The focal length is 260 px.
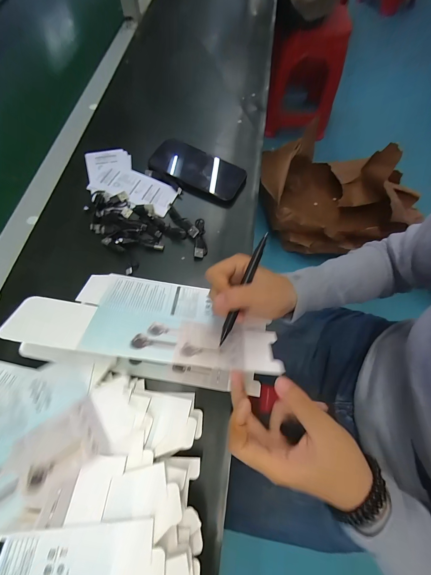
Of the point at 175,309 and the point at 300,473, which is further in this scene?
the point at 175,309

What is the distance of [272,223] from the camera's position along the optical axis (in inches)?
45.09

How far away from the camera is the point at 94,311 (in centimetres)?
28.6

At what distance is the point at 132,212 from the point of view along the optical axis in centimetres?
37.4

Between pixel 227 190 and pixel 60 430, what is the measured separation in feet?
1.207

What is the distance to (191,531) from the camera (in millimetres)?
206

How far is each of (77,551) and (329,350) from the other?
40.0cm

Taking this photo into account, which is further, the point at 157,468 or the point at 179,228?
the point at 179,228

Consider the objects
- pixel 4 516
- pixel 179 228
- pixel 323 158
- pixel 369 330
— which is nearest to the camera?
pixel 4 516

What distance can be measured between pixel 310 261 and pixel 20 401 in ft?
3.819

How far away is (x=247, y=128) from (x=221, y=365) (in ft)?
1.402

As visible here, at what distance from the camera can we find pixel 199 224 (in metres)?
0.378

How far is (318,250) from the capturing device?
115.0 cm

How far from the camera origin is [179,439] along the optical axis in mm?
243

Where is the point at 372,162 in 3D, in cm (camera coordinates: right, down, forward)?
(67.9, -54.2, 113.5)

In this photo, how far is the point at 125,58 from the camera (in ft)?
1.875

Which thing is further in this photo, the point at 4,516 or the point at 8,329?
the point at 8,329

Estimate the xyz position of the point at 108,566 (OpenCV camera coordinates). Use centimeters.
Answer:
(-7.3, 19.0, 17.8)

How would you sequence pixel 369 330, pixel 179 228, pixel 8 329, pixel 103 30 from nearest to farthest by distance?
pixel 8 329
pixel 179 228
pixel 369 330
pixel 103 30

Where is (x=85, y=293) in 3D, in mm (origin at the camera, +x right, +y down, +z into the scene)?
(-150, 7, 300)

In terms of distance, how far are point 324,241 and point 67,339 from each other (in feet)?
3.682

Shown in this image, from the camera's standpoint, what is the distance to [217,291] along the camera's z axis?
10.17 inches

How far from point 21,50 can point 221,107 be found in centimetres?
71.5
